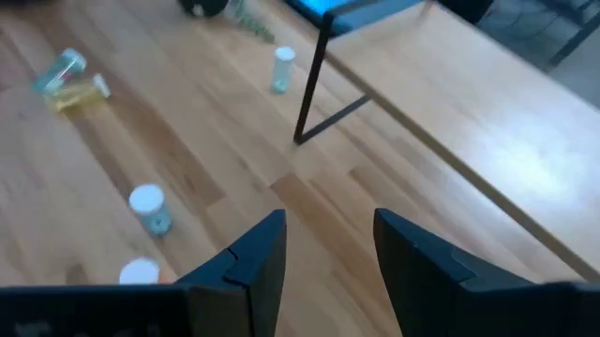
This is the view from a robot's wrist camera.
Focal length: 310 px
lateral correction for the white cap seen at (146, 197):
left: 14.9 centimeters
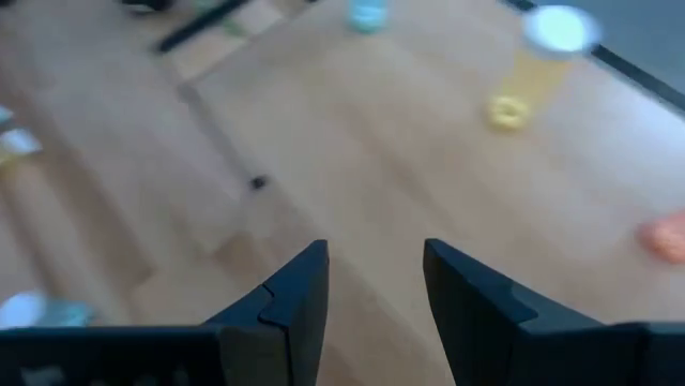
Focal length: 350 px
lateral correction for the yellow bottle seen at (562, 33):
right: 7.7 centimeters
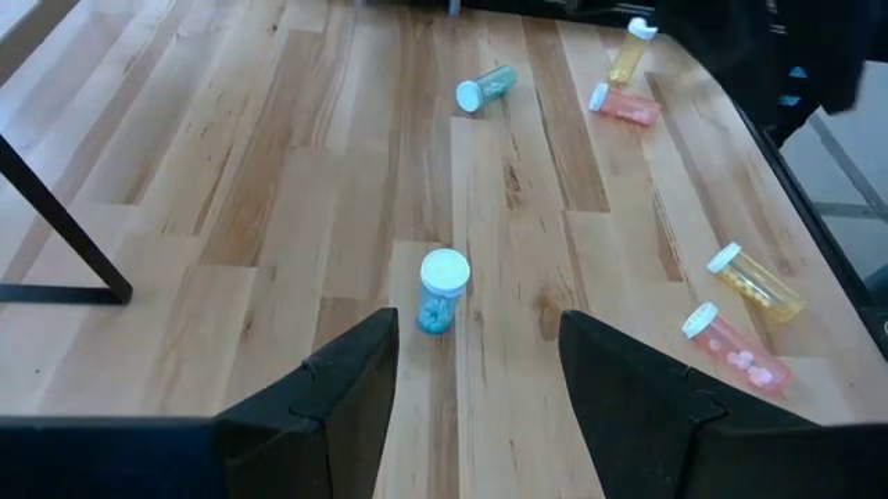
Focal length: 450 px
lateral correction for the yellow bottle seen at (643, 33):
right: 17.6 centimeters
